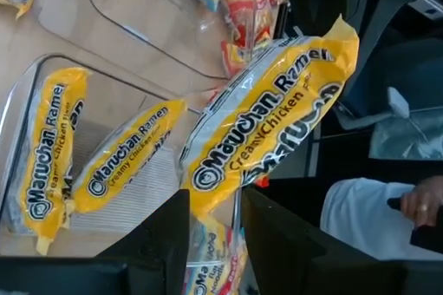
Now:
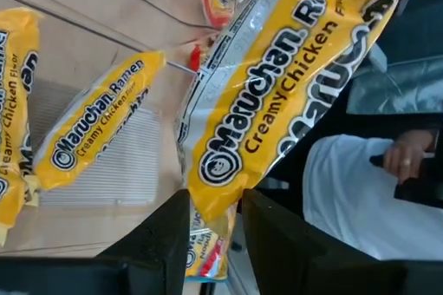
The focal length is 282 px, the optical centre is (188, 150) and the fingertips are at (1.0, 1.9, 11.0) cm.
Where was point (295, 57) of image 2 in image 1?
[273, 111]
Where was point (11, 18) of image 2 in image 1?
[68, 75]
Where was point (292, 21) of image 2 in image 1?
[272, 87]
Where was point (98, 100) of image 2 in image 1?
[128, 139]
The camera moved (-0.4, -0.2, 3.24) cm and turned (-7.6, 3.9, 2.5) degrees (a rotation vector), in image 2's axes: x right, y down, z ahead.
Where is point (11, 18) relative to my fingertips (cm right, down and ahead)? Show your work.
Same point in image 1: (68, 75)
Lens distortion: small
Without the rotation = (68, 75) rotated by (7.6, -3.9, -2.5) degrees = (34, 36)
Shift in x = 34 − 11 = 23 px
Pixels from centre = 34 − 188 = -154 px
Depth = (focal length × move right − pixels from centre × move ahead) ÷ shift = (282 × (-0.4) − (-154) × 3.24) ÷ 23 = (-112.8 − (-498.96)) ÷ 23 = 386.16 ÷ 23 = 16.8 cm
Right of the camera ≈ -10.7 cm
Down from the camera ≈ -8.0 cm
Offset = (right, down, depth) − fingertips = (-10.7, -8.0, 16.8) − (1.0, 1.9, 11.0) = (-11.7, -9.9, 5.8) cm
Between the fingers? no
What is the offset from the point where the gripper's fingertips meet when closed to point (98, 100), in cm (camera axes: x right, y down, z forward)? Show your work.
Same point in image 1: (128, 139)
Lens distortion: small
Without the rotation = (128, 139) rotated by (7.6, -3.9, -2.5) degrees = (105, 104)
Shift in x = 105 − 98 = 7 px, too small to triangulate
Estimated depth ≈ 20.1 cm
Right of the camera = (x − centre x) × depth ÷ focal length = (98 − 188) × 20.1 ÷ 282 = -6.4 cm
Down from the camera = (y − centre y) × depth ÷ focal length = (100 − 150) × 20.1 ÷ 282 = -3.6 cm
Offset = (right, down, depth) − fingertips = (-6.4, -3.6, 20.1) − (1.0, 1.9, 11.0) = (-7.4, -5.5, 9.1) cm
Between the fingers? no
